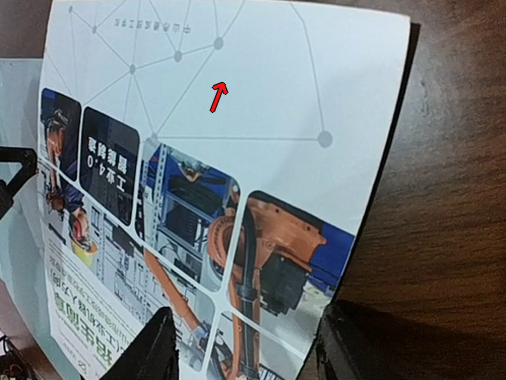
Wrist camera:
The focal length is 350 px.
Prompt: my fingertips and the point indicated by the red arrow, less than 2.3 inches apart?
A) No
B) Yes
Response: A)

